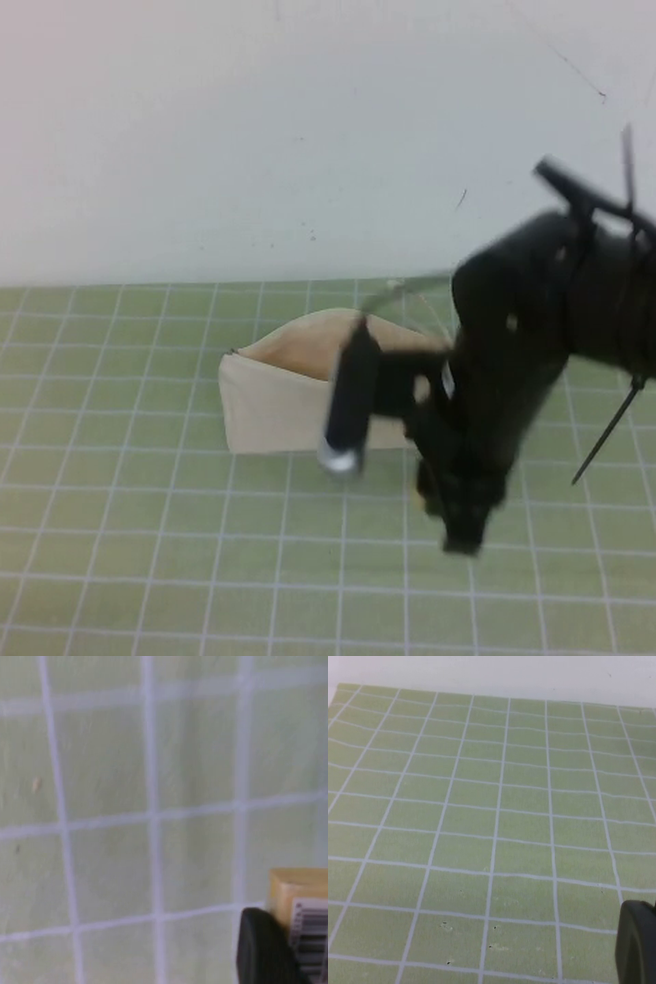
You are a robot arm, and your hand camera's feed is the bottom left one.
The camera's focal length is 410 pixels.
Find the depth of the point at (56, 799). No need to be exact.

about 19 cm

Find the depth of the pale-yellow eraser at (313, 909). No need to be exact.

about 10 cm

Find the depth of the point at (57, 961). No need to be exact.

about 21 cm

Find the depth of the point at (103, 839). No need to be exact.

about 20 cm

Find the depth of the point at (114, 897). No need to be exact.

about 21 cm

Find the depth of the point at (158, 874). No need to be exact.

about 21 cm

